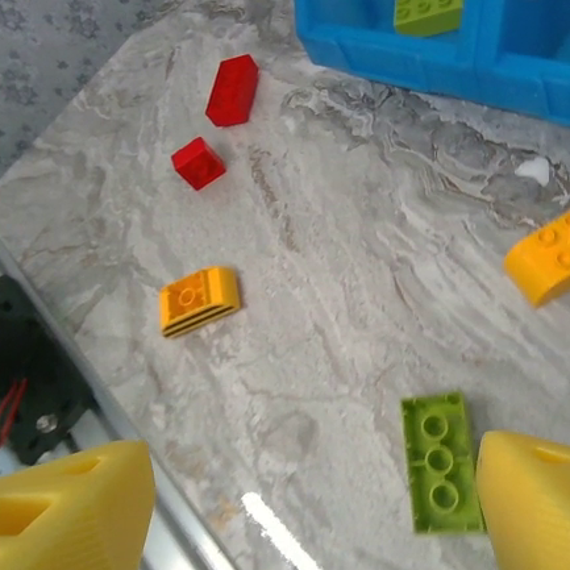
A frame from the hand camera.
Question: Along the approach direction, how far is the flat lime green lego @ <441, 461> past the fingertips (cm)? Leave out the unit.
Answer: 11.5

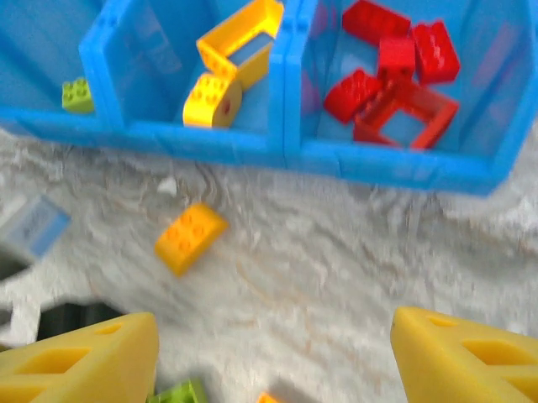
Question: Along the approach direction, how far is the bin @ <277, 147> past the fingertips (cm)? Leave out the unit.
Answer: 17.2

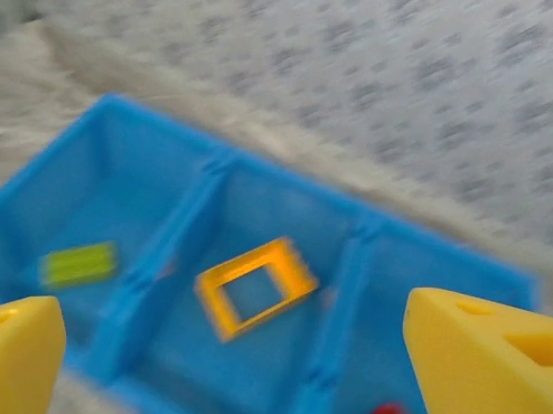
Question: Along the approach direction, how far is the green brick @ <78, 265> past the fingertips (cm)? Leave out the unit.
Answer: 27.4

